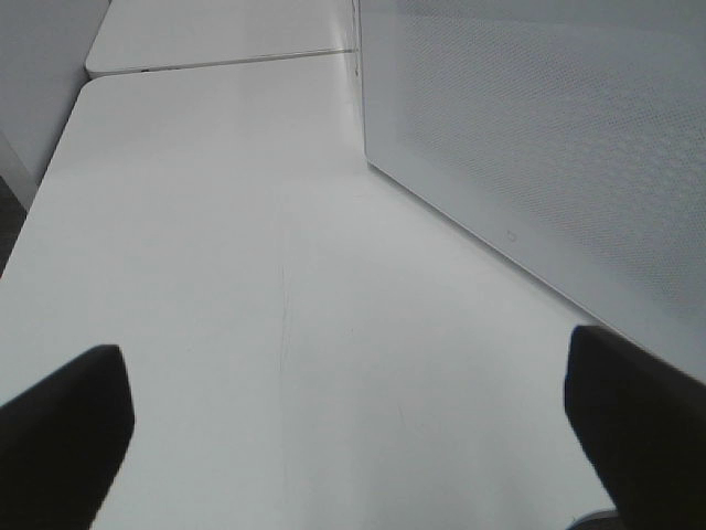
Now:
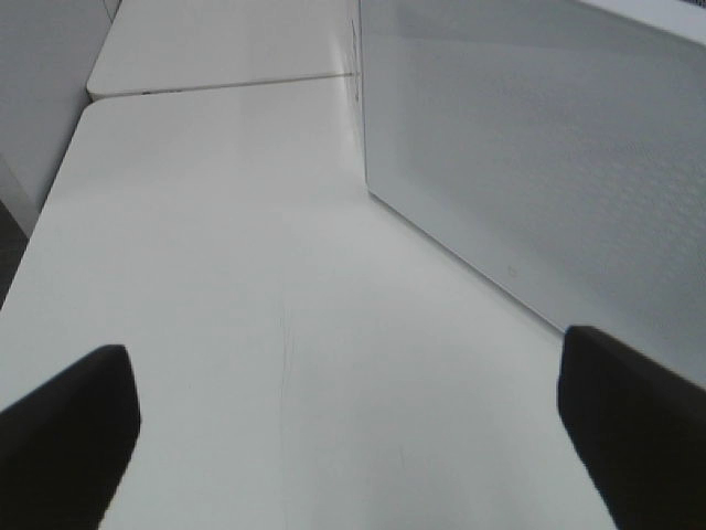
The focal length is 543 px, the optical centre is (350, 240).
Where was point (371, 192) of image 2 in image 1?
[370, 163]
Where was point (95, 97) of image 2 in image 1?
[93, 75]
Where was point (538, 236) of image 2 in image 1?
[538, 197]
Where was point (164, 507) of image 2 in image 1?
[164, 467]
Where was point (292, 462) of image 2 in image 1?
[292, 422]
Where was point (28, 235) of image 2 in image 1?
[26, 209]
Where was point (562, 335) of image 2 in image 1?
[562, 299]
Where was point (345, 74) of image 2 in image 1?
[345, 50]
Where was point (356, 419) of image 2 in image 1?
[356, 381]
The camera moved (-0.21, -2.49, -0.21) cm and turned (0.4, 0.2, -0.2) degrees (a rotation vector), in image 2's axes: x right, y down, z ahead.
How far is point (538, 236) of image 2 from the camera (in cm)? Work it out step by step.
In image 1: (538, 197)
Lens distortion: small
With the camera's turn undone = (538, 197) rotated by (-0.4, -0.2, 0.2) degrees = (536, 202)
Disparity in y = 202 − 236 = -34 px
Pixels from centre = 202 − 240 = -38 px
Depth = (focal length × move down − pixels from centre × move ahead) / disparity = (543 × (-2.49) − (-38) × (-0.21)) / (-34) = (-1352.07 − 7.98) / (-34) = -1360.05 / (-34) = 40.0 cm
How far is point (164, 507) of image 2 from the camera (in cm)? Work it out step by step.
In image 1: (164, 467)
Lens distortion: small
With the camera's turn undone = (164, 467) rotated by (-0.4, -0.2, 0.2) degrees = (161, 471)
Disparity in y = 471 − 507 = -36 px
Pixels from centre = 471 − 240 = 231 px
Depth = (focal length × move down − pixels from centre × move ahead) / disparity = (543 × (-2.49) − 231 × (-0.21)) / (-36) = (-1352.07 − (-48.51)) / (-36) = -1303.56 / (-36) = 36.2 cm
